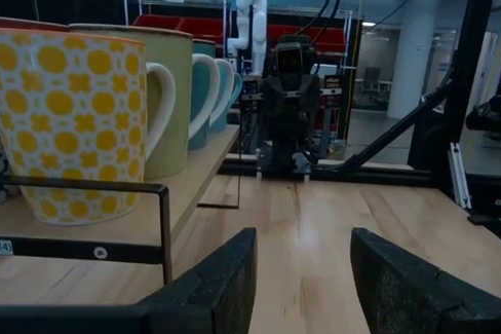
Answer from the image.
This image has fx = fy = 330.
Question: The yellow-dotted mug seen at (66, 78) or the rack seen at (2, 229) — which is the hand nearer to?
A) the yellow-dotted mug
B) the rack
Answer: A)

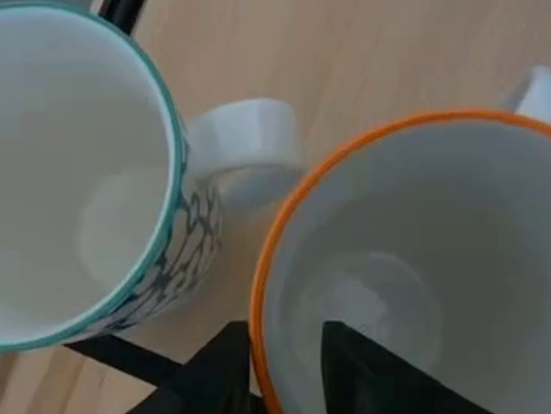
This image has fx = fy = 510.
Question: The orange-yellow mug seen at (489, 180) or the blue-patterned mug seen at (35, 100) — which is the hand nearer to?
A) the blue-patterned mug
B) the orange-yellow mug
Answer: B)

